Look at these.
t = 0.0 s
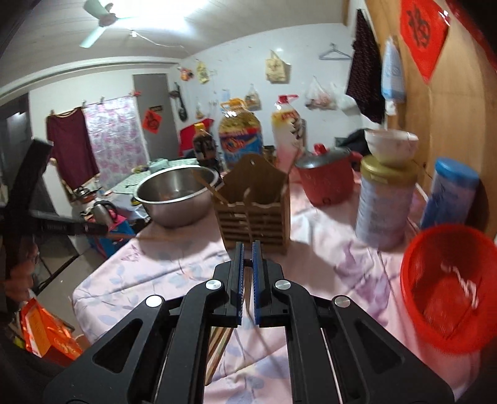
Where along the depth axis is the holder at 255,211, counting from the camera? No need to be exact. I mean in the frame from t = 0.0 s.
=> 14 inches.
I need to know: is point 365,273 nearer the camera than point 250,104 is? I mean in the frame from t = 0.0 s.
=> Yes.
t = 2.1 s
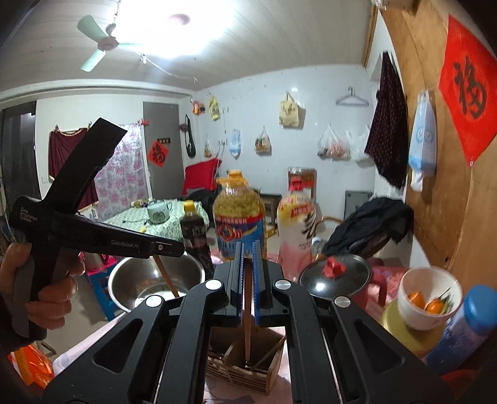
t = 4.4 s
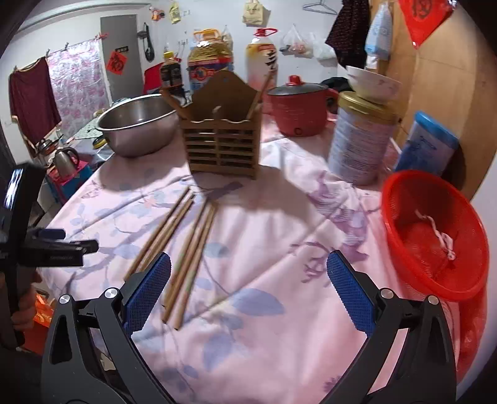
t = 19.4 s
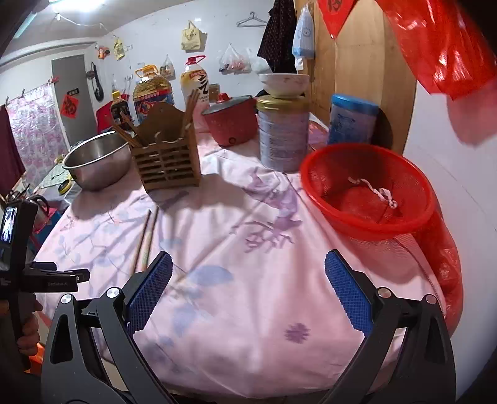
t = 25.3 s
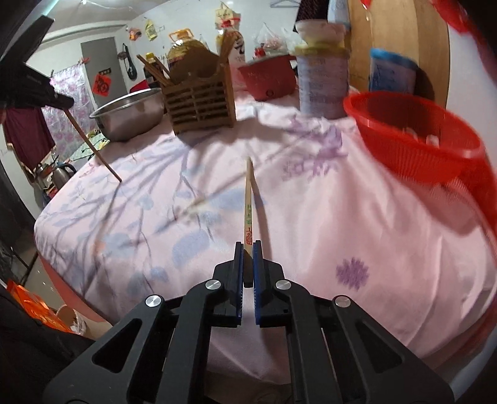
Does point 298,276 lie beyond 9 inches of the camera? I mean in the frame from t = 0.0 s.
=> Yes.
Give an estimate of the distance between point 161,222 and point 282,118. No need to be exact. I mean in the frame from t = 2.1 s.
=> 73 inches.
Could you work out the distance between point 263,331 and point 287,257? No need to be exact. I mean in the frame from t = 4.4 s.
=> 4 inches.
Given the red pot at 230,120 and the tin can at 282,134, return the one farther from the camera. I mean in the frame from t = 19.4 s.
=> The red pot.
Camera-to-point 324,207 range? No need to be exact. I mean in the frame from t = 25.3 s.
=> 7 inches.
